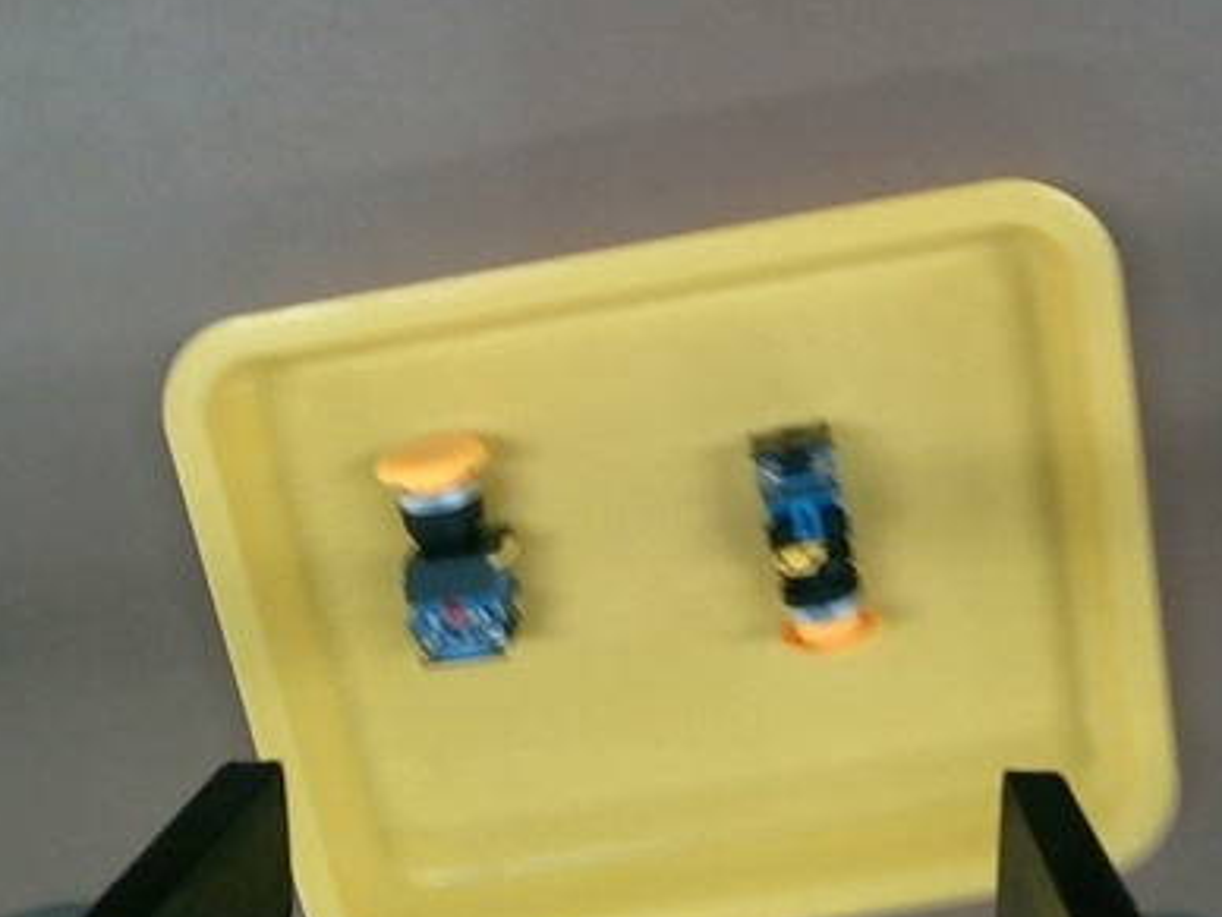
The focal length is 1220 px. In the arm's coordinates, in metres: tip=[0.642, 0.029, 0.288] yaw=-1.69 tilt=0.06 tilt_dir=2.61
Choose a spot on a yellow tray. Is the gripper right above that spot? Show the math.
Yellow tray: at (662, 776)
Where the gripper would land: (719, 388)
Gap right in the picture ≈ -0.024 m
Gap up in the picture ≈ -0.158 m
Picture right, in the arm's axes = (cos(yaw), sin(yaw)) = (cos(-1.69), sin(-1.69)) = (-0.119, -0.993)
Picture up, in the arm's axes = (-sin(yaw), cos(yaw)) = (0.993, -0.119)
Move = gap right * picture right + gap up * picture up = -0.024 * (-0.119, -0.993) + (-0.158) * (0.993, -0.119) = (-0.154, 0.043) m
New position = tip + move = (0.642, 0.029) + (-0.154, 0.043) = (0.488, 0.072) m
Length of the move = sqrt((-0.154)^2 + 0.043^2) = 0.160 m
Lined up (within 0.02 m)? 0.160 >= 0.02, so no
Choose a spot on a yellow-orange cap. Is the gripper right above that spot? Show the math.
Yellow-orange cap: at (426, 464)
Where the gripper would land: (719, 388)
Gap right in the picture ≈ -0.103 m
Gap up in the picture ≈ -0.022 m
Picture right, in the arm's axes = (cos(yaw), sin(yaw)) = (cos(-1.69), sin(-1.69)) = (-0.119, -0.993)
Picture up, in the arm's axes = (-sin(yaw), cos(yaw)) = (0.993, -0.119)
Move = gap right * picture right + gap up * picture up = -0.103 * (-0.119, -0.993) + (-0.022) * (0.993, -0.119) = (-0.010, 0.105) m
New position = tip + move = (0.642, 0.029) + (-0.010, 0.105) = (0.632, 0.134) m
Length of the move = sqrt((-0.010)^2 + 0.105^2) = 0.105 m
Lined up (within 0.02 m)? 0.105 >= 0.02, so no
